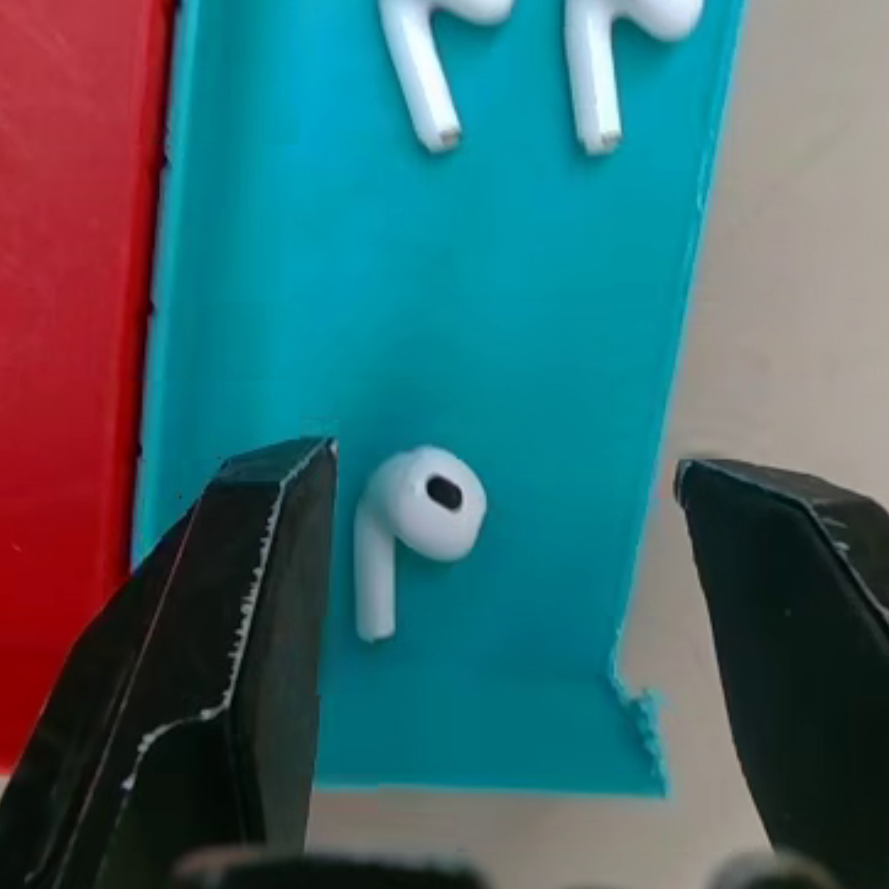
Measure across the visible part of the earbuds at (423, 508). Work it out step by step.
Real span ≈ 2.4 cm
Edges: (357, 581), (465, 464)
Span in the image = √((465 - 357)² + (581 - 464)²) = 159 px
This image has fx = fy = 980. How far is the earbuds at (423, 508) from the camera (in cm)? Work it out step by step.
Distance = focal length × real span / span in the image = 980 × 2.4 / 159 = 14.8 cm
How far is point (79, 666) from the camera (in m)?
0.07
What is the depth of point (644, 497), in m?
0.15
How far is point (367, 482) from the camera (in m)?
0.14
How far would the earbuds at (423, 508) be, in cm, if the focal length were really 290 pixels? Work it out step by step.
Distance = focal length × real span / span in the image = 290 × 2.4 / 159 = 4.4 cm
